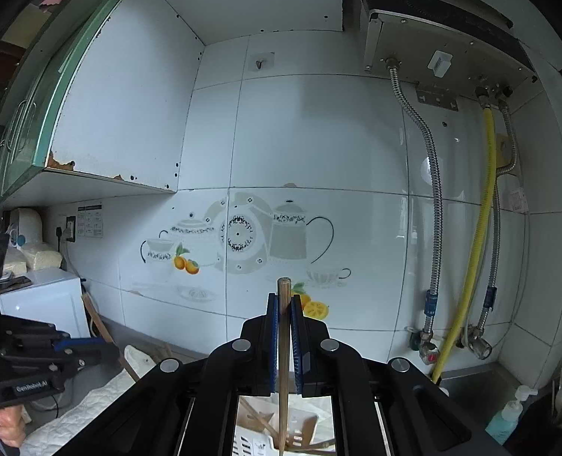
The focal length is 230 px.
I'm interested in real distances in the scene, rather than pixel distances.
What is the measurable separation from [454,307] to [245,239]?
0.434 metres

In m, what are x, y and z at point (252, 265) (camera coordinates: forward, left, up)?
(0.418, 0.052, -0.069)

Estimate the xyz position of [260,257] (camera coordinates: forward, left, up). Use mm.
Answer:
(416, 38, -54)

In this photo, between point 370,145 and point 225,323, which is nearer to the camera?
point 370,145

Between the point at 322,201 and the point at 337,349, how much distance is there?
33.9cm

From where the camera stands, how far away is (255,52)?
1.387 feet

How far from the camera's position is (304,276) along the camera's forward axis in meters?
0.399

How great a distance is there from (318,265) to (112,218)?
535 millimetres

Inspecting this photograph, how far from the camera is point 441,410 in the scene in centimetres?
3.7

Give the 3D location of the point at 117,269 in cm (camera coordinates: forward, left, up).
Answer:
(49.5, 43.4, -10.3)

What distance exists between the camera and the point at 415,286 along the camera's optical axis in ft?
1.173

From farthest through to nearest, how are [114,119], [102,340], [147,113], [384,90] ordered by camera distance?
[384,90]
[147,113]
[114,119]
[102,340]

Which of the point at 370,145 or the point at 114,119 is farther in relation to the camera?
the point at 370,145

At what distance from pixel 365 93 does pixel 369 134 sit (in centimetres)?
9.5

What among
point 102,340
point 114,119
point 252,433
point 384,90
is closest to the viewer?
point 102,340

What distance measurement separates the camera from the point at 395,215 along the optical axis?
36.8 cm

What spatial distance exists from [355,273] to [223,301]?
25.6 centimetres

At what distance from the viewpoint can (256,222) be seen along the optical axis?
0.418m

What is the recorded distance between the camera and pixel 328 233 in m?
0.392

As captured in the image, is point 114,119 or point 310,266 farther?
point 310,266

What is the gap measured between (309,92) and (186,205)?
0.339 metres

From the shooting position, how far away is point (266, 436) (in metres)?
0.201

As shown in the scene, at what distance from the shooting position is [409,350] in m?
0.355
